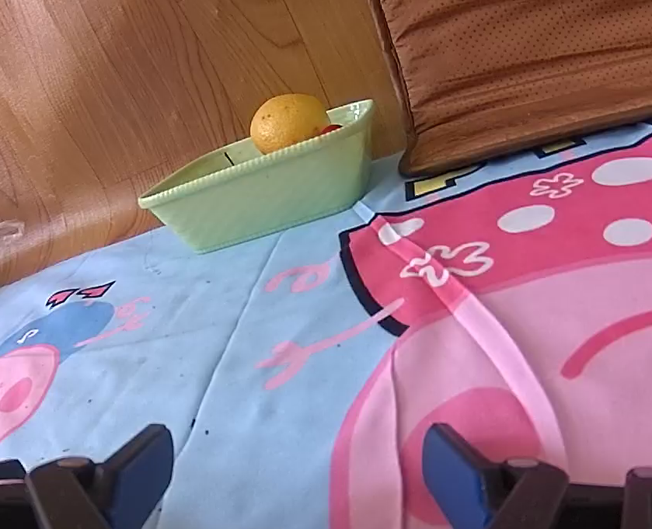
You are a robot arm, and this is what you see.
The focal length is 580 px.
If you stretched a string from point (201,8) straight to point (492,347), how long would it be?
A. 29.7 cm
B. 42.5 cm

B

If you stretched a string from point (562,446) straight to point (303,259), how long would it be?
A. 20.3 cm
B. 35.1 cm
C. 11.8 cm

A

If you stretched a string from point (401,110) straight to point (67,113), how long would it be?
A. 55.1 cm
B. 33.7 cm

B

